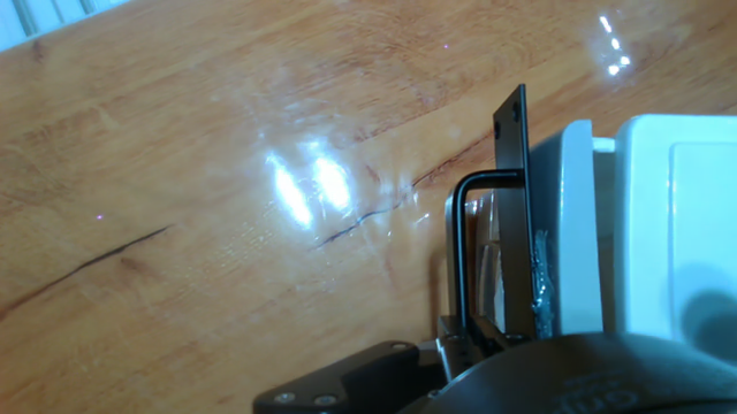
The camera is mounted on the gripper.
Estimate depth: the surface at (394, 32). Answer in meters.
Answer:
0.395 m
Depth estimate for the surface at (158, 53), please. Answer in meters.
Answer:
0.385 m
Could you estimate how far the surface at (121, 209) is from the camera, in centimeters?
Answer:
37.3 cm
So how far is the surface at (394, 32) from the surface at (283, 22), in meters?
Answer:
0.083 m
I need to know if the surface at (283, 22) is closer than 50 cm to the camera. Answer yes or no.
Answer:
Yes
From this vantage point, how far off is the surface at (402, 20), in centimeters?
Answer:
39.7 cm
